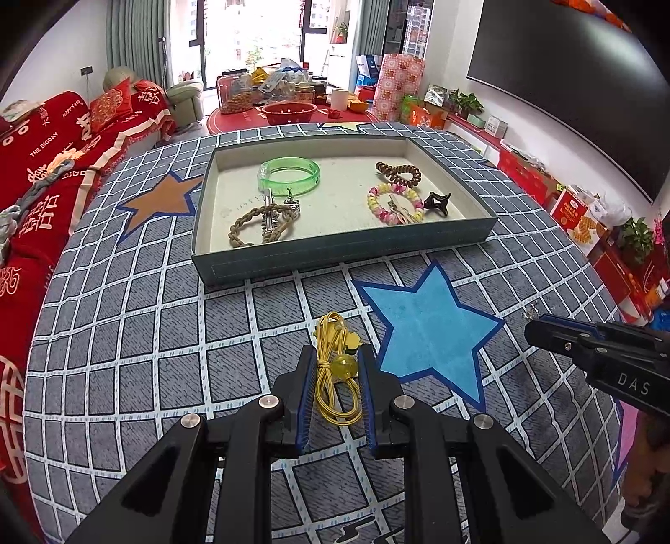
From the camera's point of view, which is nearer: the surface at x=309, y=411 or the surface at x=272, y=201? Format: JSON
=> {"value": "surface at x=309, y=411"}
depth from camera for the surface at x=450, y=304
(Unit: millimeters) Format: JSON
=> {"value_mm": 197}
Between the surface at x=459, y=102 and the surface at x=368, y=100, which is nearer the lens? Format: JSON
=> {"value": "surface at x=459, y=102"}
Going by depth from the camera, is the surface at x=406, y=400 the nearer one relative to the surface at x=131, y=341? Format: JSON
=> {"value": true}
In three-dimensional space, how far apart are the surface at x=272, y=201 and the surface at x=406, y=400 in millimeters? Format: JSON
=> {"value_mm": 221}
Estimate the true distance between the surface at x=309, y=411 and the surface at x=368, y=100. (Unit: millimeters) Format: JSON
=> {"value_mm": 2891}
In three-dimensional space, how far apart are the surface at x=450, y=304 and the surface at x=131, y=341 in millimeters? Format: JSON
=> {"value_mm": 256}
